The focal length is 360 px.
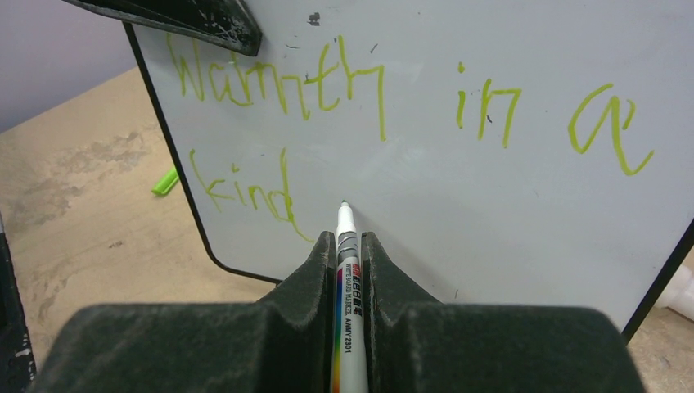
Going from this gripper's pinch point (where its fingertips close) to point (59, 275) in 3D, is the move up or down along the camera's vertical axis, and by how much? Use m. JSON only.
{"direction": "down", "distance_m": 0.046}

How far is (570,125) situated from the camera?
5.95 inches

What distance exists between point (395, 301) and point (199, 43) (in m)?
0.17

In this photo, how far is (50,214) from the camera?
39.7cm

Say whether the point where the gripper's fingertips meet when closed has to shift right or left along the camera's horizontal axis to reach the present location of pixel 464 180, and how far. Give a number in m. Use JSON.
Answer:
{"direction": "right", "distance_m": 0.059}

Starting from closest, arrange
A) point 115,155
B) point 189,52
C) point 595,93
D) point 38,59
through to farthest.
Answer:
point 595,93
point 189,52
point 115,155
point 38,59

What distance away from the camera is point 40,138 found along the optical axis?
492mm

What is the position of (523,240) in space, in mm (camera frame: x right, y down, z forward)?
(90, 20, 188)

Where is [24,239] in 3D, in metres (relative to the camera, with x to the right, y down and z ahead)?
(-0.357, 0.041, 0.380)

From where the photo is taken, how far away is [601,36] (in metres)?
0.13

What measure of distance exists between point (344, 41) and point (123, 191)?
0.36 m

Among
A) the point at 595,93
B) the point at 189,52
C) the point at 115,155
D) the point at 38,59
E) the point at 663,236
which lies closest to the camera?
the point at 595,93

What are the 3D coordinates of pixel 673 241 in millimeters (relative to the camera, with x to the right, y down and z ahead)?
(147, 18, 162)

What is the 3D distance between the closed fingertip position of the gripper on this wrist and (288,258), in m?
0.12

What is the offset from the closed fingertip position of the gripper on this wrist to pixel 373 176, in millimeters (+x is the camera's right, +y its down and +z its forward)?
(13, -40, 52)

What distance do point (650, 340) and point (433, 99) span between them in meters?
0.23

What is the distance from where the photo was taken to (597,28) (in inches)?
5.14

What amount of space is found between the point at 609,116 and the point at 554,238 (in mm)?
65

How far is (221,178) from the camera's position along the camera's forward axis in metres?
0.24

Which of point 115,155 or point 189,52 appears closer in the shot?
point 189,52

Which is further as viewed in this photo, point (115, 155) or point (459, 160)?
point (115, 155)

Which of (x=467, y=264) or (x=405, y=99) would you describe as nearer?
(x=405, y=99)

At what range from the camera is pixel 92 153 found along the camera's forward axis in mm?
456

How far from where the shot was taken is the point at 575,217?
17.1 cm

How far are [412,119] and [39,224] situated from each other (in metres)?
0.44

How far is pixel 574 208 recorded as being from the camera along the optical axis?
0.555 ft

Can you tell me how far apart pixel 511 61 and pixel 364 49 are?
6.4cm
